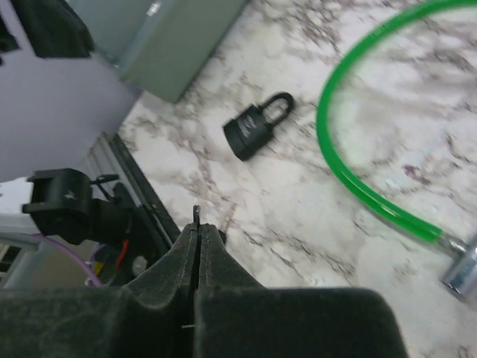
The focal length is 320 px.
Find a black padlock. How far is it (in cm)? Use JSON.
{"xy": [249, 130], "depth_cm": 37.0}
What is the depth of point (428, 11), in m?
0.293
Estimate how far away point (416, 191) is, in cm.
25.5
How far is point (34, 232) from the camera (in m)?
0.421
